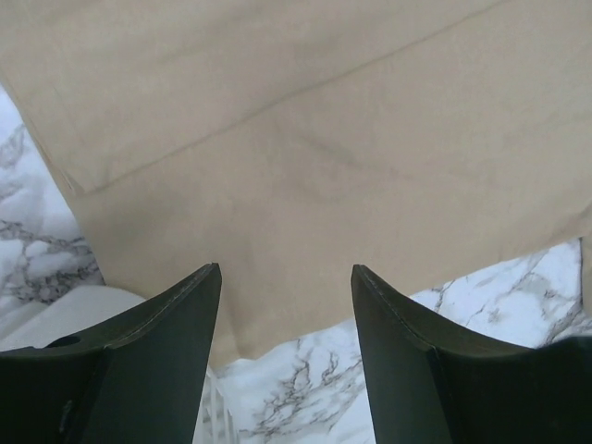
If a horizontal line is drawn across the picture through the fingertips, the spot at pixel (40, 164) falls above it.
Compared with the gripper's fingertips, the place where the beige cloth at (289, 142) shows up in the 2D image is higher.
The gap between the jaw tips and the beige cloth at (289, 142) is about 14.1 centimeters.
